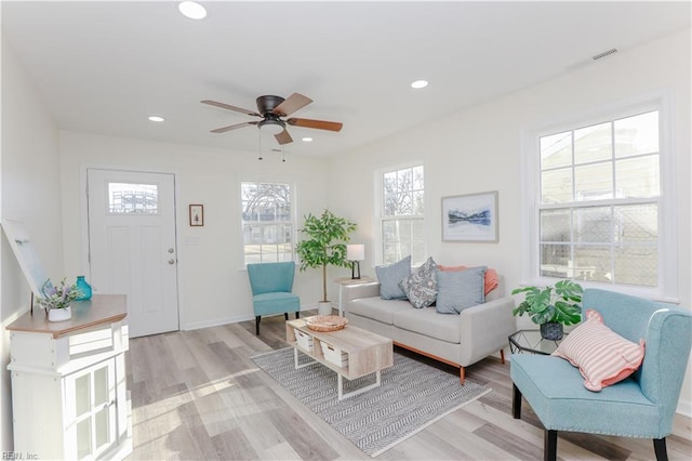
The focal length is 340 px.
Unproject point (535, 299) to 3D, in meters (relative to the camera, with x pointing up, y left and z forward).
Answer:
(-0.51, -1.41, 2.52)

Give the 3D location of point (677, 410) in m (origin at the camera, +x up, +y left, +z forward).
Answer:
(-1.21, -2.23, 2.28)

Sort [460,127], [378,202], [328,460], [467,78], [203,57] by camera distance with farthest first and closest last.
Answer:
[378,202], [460,127], [467,78], [203,57], [328,460]

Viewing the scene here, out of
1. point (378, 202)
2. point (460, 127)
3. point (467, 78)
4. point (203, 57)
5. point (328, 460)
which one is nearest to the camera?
point (328, 460)

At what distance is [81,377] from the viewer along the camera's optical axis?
1.82 meters

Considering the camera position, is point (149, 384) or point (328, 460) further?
point (149, 384)

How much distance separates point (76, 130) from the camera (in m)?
3.89

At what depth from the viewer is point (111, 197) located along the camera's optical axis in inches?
164

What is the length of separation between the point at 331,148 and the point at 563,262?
11.1ft

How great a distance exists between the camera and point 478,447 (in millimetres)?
2002

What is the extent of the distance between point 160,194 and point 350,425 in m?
3.75

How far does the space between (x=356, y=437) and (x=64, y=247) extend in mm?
3887

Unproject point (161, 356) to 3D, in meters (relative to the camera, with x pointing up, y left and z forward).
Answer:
(-1.33, 1.95, 3.59)

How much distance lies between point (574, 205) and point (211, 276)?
172 inches

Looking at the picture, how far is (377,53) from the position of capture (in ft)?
7.73

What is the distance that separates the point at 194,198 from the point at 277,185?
50.0 inches

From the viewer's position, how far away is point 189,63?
7.94 feet

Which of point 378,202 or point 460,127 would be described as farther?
point 378,202

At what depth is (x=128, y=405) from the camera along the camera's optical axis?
2.54m

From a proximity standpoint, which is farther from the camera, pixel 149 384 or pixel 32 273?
pixel 149 384

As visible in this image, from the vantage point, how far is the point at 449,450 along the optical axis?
198 centimetres

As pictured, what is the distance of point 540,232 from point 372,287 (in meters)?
1.87

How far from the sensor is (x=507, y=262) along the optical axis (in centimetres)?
326
